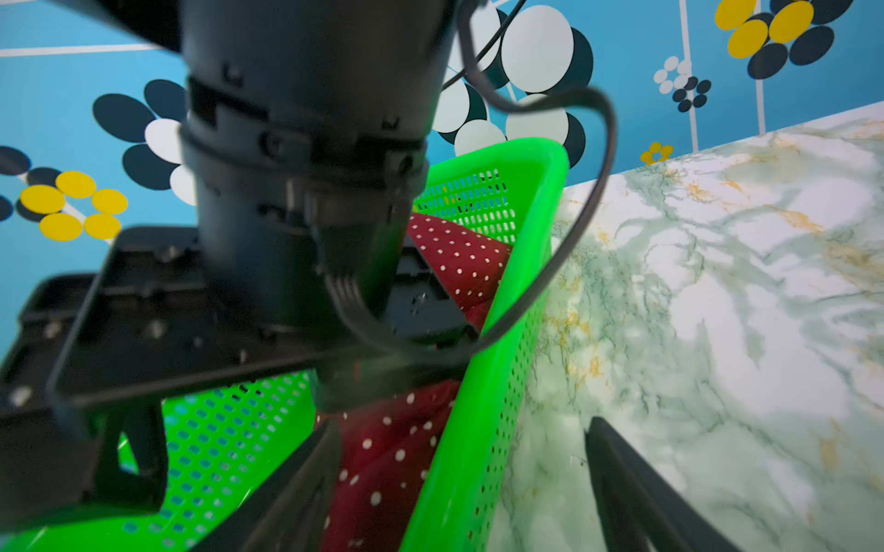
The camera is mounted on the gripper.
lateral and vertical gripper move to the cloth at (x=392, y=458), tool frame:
1.1 in to the left / 1.8 in down
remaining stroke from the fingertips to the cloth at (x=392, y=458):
0.9 in
